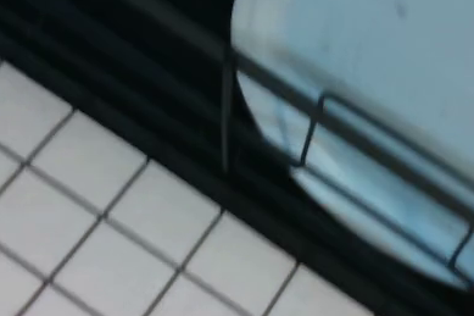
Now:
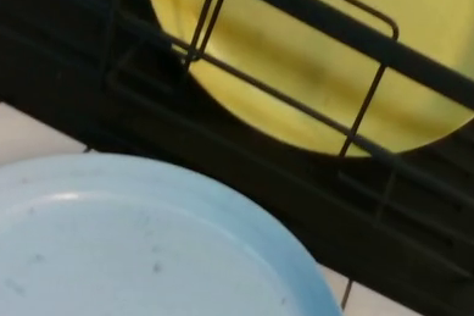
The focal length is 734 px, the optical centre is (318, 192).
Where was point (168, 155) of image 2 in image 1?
[290, 227]
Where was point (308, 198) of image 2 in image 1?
[419, 287]
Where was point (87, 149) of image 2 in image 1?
[222, 209]
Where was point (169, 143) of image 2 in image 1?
[291, 216]
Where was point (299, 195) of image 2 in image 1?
[410, 283]
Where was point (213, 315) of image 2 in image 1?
out of view
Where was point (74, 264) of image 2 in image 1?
out of view
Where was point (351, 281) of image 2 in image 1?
out of view
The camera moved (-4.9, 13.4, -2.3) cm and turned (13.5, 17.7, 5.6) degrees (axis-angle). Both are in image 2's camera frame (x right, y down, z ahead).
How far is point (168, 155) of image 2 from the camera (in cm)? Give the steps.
Match in image 1: (290, 227)
Lens distortion: small
Corrected for the turn = (290, 227) rotated by (-13.5, -17.7, -5.6) degrees = (59, 430)
Disparity in y = 430 − 155 = 275 px
Pixels from centre = 430 − 192 = 238 px
Depth = (focal length × move down − pixels from centre × move ahead) / disparity = (734 × 13.4 − 238 × (-2.3)) / 275 = (9835.6 − (-547.4)) / 275 = 10383 / 275 = 37.8 cm
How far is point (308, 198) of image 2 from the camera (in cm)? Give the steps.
Match in image 1: (419, 287)
Lens distortion: small
Corrected for the turn = (419, 287) rotated by (-13.5, -17.7, -5.6) degrees = (207, 474)
Disparity in y = 474 − 198 = 276 px
Pixels from centre = 474 − 192 = 282 px
Depth = (focal length × move down − pixels from centre × move ahead) / disparity = (734 × 13.4 − 282 × (-2.3)) / 276 = (9835.6 − (-648.6)) / 276 = 10484.2 / 276 = 38.0 cm
